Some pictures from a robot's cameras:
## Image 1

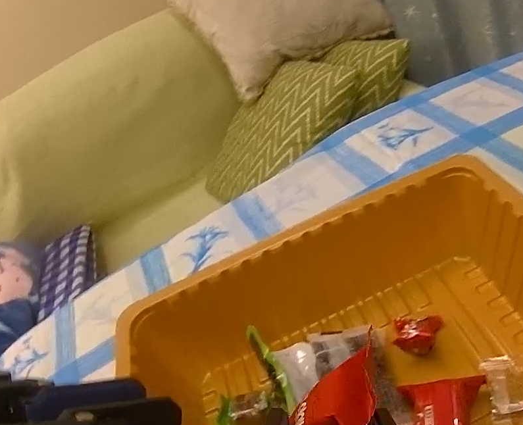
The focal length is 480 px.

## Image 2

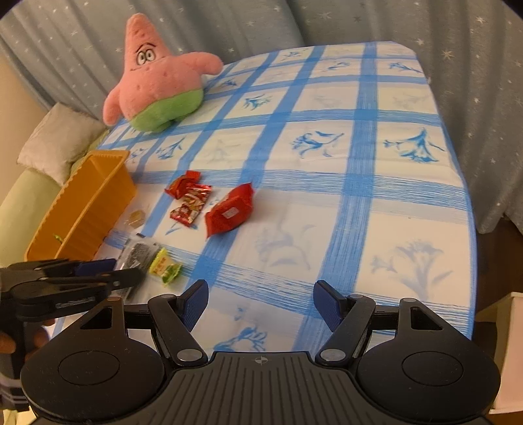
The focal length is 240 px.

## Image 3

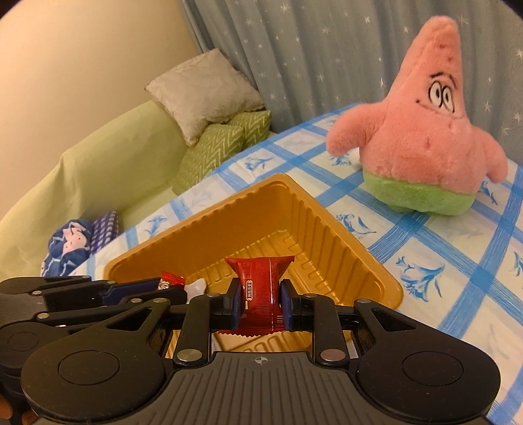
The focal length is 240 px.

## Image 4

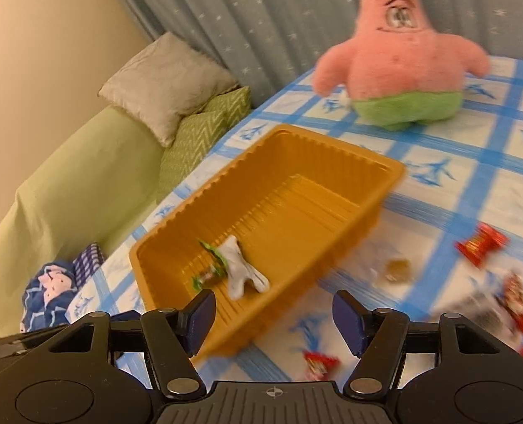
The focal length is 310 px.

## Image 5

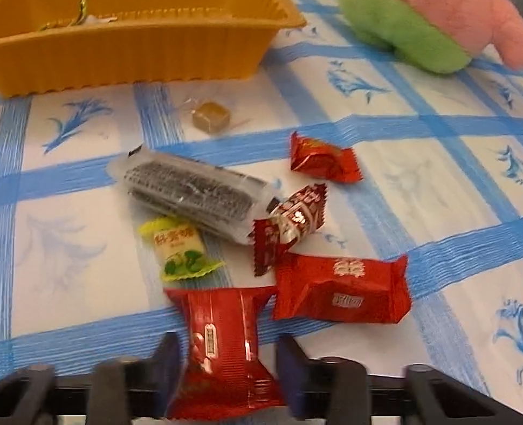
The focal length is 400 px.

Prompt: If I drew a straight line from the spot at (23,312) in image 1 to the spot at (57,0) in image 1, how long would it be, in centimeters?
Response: 88.6 centimetres

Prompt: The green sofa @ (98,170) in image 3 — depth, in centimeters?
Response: 96.1 centimetres

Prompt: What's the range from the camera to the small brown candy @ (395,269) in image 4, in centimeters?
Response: 25.8 centimetres

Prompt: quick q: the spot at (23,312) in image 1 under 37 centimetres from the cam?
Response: no

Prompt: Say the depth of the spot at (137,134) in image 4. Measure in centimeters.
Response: 120.4 centimetres

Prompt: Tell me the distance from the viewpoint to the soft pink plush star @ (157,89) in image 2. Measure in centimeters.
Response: 33.8 centimetres

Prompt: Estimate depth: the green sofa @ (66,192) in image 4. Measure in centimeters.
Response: 108.3 centimetres

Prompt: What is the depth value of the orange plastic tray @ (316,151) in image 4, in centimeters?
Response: 36.1 centimetres

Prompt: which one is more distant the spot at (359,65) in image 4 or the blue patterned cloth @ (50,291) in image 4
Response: the blue patterned cloth @ (50,291) in image 4

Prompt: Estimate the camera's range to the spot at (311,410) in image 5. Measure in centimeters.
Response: 8.7 centimetres

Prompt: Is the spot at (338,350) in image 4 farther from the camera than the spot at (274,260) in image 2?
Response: yes

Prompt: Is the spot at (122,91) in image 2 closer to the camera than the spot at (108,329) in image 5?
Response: no

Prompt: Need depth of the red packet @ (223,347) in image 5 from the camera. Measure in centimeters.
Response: 13.0 centimetres

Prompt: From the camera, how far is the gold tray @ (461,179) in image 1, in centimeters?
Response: 31.4 centimetres

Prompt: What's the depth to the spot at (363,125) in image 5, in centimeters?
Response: 29.2 centimetres

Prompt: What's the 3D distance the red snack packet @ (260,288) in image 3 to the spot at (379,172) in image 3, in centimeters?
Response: 19.7 centimetres

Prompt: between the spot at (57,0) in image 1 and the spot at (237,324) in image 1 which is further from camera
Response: the spot at (57,0) in image 1

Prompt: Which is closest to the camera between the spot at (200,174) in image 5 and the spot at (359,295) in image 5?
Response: the spot at (359,295) in image 5

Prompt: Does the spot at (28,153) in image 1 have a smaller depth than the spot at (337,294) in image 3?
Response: no

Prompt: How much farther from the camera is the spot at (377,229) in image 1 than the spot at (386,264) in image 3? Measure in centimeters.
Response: 8.3 centimetres

